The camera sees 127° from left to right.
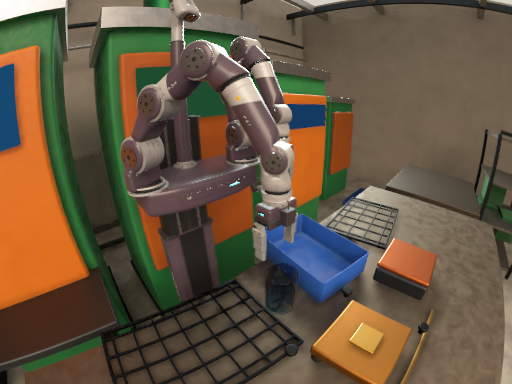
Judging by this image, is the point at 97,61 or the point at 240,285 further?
the point at 97,61

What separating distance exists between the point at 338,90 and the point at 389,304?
14.259ft

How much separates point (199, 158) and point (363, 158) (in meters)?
3.963

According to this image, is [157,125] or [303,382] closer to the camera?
[303,382]

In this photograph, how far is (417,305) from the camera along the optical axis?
55.5 cm

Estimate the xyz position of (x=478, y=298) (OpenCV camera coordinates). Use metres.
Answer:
(0.803, 0.385, 0.493)

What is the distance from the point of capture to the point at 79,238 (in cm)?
83.8

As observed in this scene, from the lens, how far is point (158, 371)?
0.413m

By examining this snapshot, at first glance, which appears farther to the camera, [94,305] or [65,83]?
[65,83]

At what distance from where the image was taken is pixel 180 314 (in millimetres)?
598

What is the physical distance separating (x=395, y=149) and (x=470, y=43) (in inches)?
94.66

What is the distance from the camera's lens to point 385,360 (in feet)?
1.198

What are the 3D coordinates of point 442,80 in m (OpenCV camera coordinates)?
(2.980, -1.782, 2.542)

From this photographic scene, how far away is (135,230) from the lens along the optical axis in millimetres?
1095

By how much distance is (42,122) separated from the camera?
58.9cm

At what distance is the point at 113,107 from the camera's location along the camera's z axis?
2.810 feet

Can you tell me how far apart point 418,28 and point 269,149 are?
4.251 meters

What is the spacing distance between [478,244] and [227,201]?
147.1 centimetres

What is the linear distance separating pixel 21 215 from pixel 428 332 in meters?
1.488

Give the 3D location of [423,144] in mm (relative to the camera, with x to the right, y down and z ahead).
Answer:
(2833, -803, 3147)

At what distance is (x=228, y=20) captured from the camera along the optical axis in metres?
1.052

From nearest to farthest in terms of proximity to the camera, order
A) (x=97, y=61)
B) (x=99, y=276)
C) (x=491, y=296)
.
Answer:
(x=491, y=296), (x=99, y=276), (x=97, y=61)

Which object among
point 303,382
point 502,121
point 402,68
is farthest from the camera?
point 402,68
